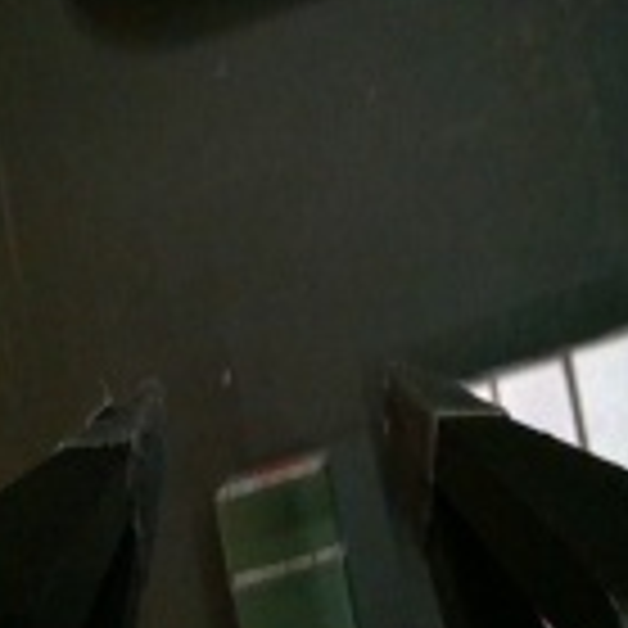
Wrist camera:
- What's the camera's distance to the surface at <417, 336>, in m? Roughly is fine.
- 0.24 metres
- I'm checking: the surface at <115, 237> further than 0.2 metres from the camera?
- yes
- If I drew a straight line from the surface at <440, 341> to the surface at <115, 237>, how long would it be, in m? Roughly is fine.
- 0.12 metres
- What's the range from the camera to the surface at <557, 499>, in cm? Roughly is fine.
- 9 centimetres
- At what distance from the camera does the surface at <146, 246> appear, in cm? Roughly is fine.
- 25 centimetres
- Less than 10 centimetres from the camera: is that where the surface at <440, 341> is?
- no
